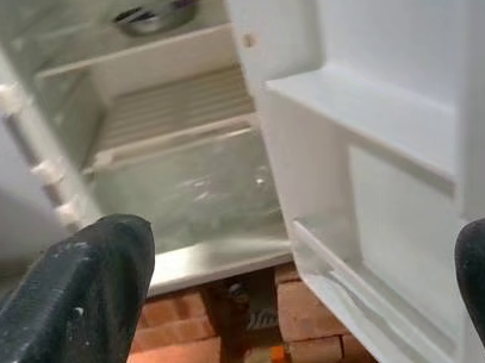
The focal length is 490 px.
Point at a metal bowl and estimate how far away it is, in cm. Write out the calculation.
Pixel: (169, 13)
Edges: (118, 27), (197, 7)
Size in pixels = √((197 - 118)² + (27 - 7)²) = 81 px
True size ≈ 13.3 cm
Depth = focal length · true size / size in pixels = 490 · 13.3 / 81 = 80.5 cm
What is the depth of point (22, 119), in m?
0.685
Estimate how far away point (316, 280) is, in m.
0.754
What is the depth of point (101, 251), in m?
0.076
